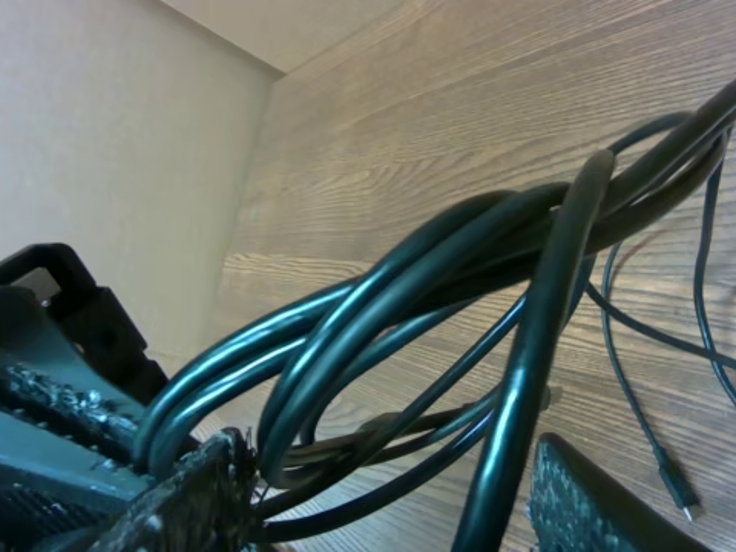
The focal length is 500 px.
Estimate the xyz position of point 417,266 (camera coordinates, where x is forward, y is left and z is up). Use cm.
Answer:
(8.1, -0.8, 0.2)

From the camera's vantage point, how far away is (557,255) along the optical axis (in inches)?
2.86

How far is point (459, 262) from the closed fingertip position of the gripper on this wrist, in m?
0.04

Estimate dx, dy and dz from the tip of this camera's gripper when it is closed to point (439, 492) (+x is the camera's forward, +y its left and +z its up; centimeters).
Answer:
(33.2, -5.6, -15.3)

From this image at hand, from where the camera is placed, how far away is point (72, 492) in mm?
98

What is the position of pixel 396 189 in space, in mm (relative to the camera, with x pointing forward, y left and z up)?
(595, -35, 104)

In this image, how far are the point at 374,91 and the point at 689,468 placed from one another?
0.59 metres

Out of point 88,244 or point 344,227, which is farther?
point 88,244

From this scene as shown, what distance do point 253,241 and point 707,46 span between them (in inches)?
29.54

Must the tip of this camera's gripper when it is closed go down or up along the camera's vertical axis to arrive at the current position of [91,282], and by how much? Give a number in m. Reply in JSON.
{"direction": "up", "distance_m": 0.032}

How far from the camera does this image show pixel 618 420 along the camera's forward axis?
1.041 feet

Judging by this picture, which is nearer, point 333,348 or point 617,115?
point 333,348

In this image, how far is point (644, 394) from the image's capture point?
1.012 feet

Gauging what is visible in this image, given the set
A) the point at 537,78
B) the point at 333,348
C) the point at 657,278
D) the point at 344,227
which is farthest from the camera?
the point at 344,227

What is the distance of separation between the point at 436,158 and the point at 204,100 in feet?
2.08

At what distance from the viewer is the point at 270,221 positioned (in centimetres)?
88.9

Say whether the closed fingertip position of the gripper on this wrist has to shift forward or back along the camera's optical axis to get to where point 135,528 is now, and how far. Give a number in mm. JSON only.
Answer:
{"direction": "back", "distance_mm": 34}

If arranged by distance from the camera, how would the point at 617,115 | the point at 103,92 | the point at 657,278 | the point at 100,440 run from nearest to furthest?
the point at 100,440 → the point at 657,278 → the point at 617,115 → the point at 103,92

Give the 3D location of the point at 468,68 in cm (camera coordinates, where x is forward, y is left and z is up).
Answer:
(53.9, -11.1, 22.9)

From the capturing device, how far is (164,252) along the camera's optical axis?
38.47 inches

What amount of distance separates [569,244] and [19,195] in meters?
0.99

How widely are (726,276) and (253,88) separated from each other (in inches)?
37.89

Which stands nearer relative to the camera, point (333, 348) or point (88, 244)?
point (333, 348)

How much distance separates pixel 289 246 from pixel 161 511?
74.3 cm

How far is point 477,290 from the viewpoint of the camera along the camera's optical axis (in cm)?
8.5

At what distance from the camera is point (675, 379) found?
0.29 metres

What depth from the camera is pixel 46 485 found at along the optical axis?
0.10m
